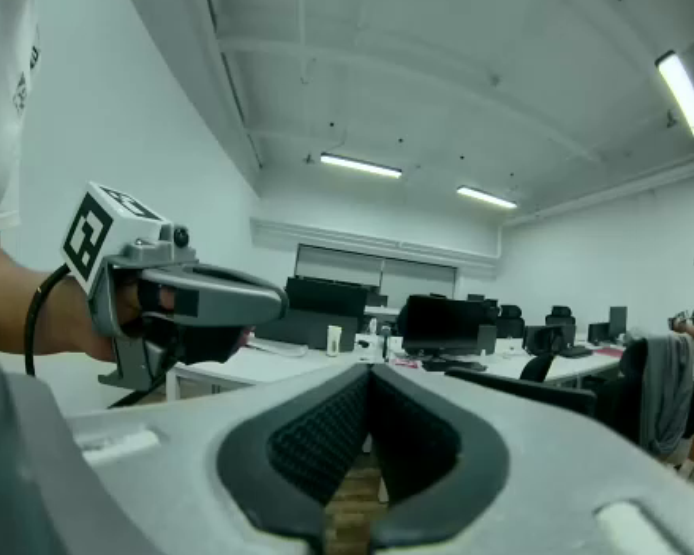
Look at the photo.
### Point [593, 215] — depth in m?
2.68m

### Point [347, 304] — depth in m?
1.96m

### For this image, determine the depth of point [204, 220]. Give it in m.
2.63m

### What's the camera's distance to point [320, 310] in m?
1.93m

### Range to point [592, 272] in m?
2.74m

